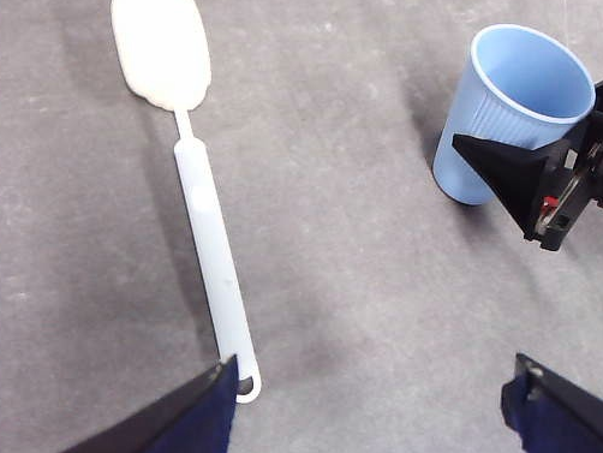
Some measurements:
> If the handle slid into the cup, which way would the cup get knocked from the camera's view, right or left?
Right.
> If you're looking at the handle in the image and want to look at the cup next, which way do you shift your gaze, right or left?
Right.
